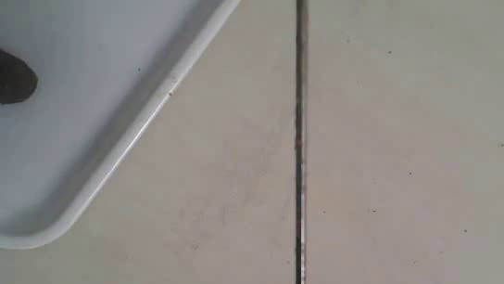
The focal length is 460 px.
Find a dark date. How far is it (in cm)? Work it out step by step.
Location: (14, 79)
Endpoints: (18, 58), (18, 102)
Apparent size = 102 - 58 = 44 px
True size ~ 2.1 cm
Distance from the camera = focal length * true size / apparent size = 460 * 2.1 / 44 = 22.0 cm
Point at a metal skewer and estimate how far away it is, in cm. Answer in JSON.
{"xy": [299, 138], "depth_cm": 23.9}
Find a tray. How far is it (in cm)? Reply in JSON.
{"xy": [110, 119], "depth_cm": 23.4}
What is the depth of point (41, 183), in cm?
23.1
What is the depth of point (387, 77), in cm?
24.2
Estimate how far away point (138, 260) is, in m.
0.234
